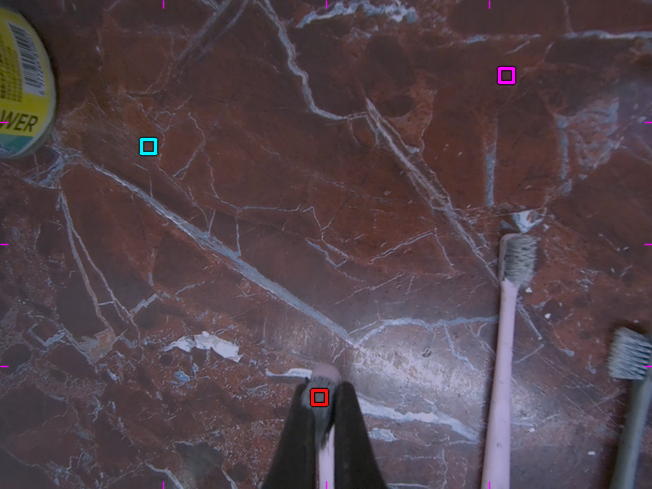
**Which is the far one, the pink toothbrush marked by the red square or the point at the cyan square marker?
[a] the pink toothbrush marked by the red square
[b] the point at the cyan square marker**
b

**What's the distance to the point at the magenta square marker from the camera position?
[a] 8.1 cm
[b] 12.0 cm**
b

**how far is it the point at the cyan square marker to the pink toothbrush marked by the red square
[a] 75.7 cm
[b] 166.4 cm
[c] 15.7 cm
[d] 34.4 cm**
c

